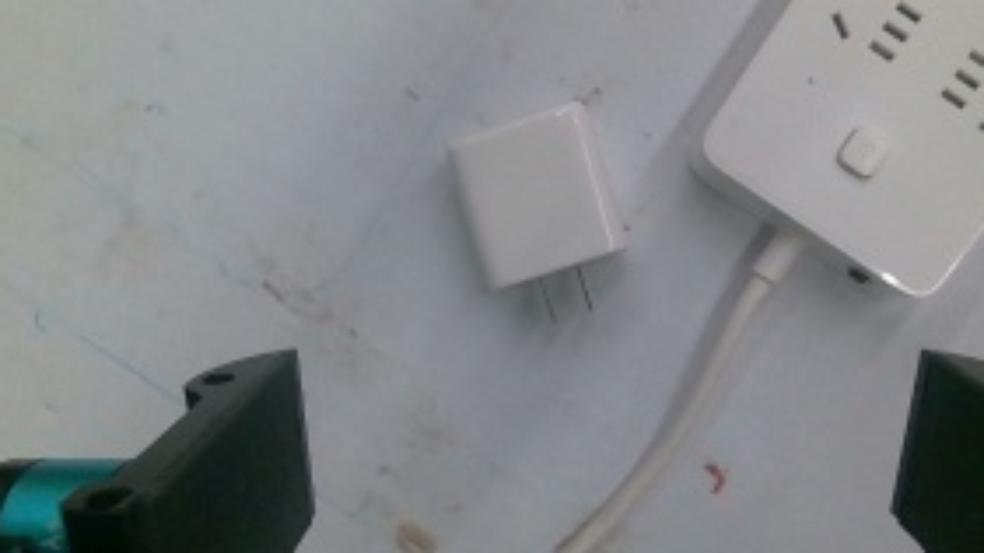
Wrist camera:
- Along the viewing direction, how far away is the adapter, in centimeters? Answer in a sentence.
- Its depth is about 23.9 cm.
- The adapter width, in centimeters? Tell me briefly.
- About 4.4 cm across.
